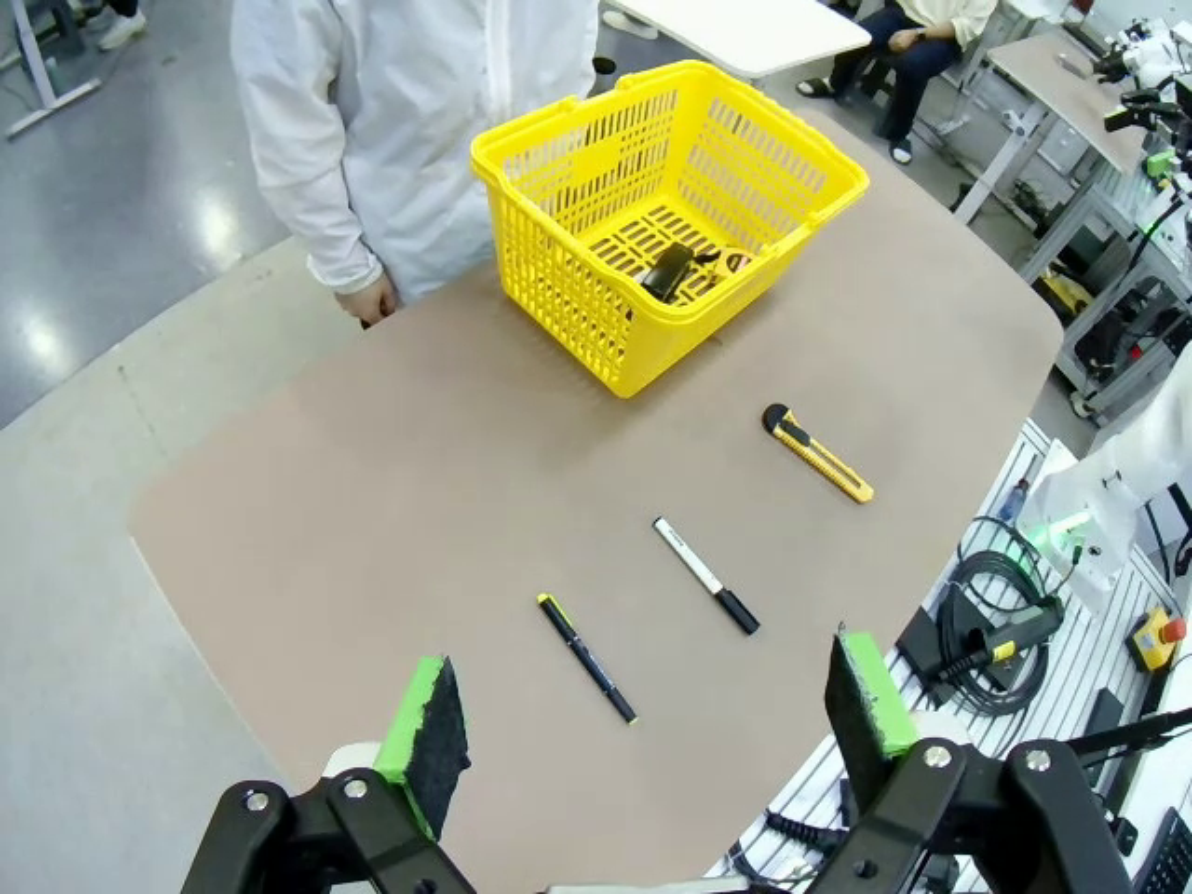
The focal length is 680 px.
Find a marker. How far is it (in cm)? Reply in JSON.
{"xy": [721, 595], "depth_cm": 59.4}
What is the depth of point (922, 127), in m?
2.85
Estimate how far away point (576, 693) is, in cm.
53.9
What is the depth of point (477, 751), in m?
0.50
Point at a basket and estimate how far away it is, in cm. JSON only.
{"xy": [684, 157], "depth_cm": 77.0}
